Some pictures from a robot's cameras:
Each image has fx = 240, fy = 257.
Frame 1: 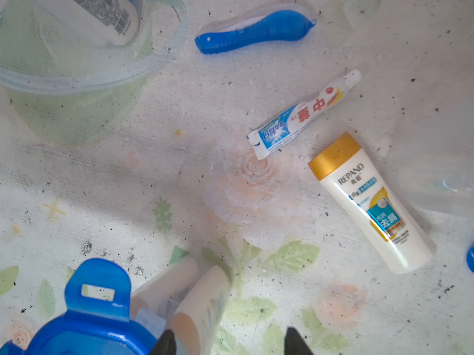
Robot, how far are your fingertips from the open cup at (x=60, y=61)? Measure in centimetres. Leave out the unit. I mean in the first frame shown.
32.8
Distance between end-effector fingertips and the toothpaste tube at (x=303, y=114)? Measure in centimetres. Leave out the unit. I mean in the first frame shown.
18.5
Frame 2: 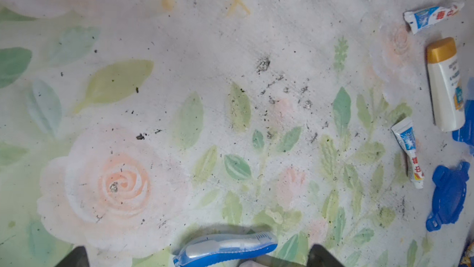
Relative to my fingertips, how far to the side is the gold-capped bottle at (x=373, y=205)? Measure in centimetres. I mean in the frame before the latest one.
12.0 to the right
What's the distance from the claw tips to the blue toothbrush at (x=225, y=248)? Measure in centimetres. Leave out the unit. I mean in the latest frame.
14.1
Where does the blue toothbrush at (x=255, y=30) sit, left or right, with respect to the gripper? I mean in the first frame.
right
